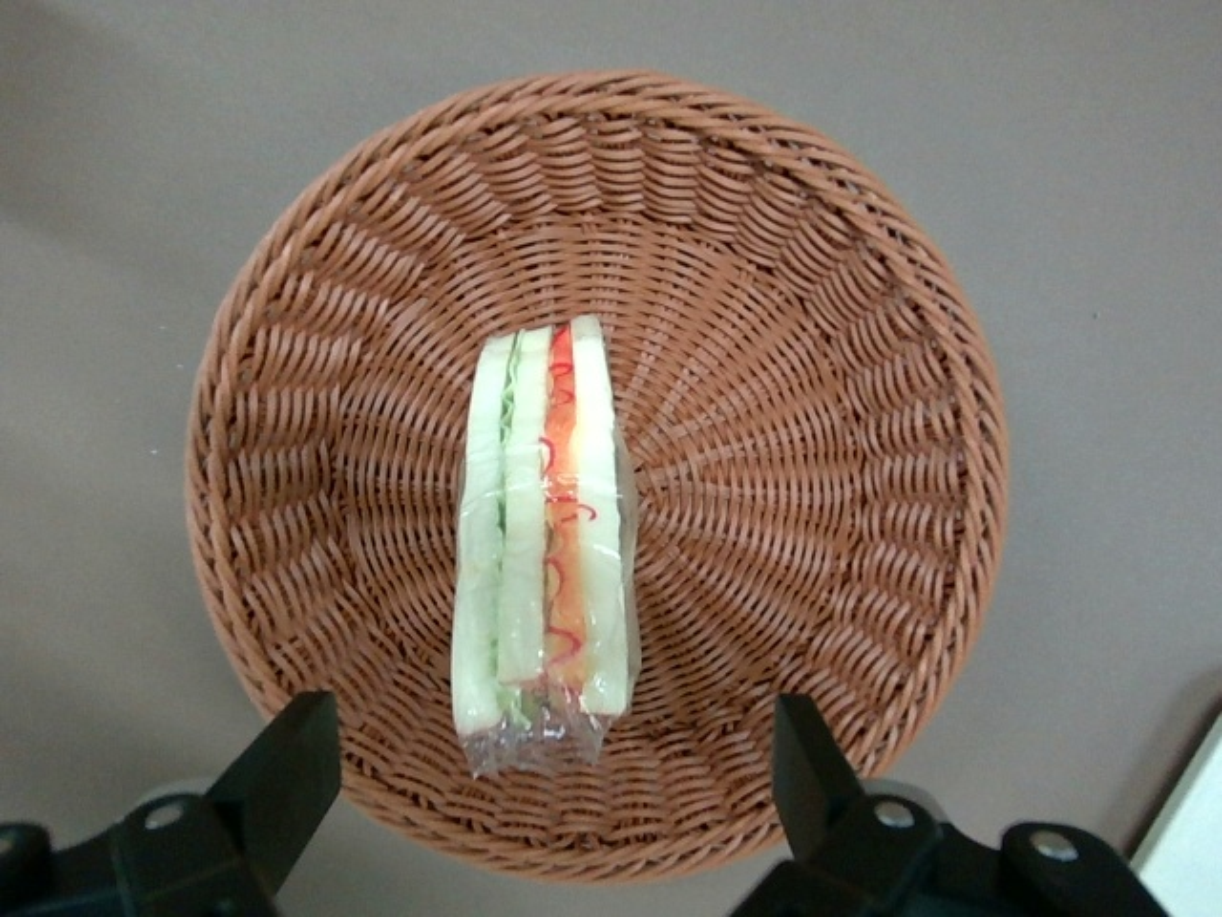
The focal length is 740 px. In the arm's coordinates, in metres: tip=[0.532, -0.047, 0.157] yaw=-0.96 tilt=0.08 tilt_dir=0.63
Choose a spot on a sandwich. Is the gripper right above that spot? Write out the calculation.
Sandwich: at (545, 545)
Where the gripper would land: (570, 650)
Offset right in the image ≈ -0.009 m
Offset up in the image ≈ 0.026 m
Image right, in the arm's axes = (cos(yaw), sin(yaw)) = (cos(-0.96), sin(-0.96)) = (0.574, -0.819)
Image up, in the arm's axes = (-sin(yaw), cos(yaw)) = (0.819, 0.574)
Move = offset right · image right + offset up · image up = -0.009 · (0.574, -0.819) + 0.026 · (0.819, 0.574) = (0.016, 0.022) m
Target = tip + move = (0.532, -0.047) + (0.016, 0.022) = (0.548, -0.025) m
Length of the move = √(0.016² + 0.022²) = 0.027 m
Lined up (within 0.02 m)? 0.027 ≥ 0.02, so no
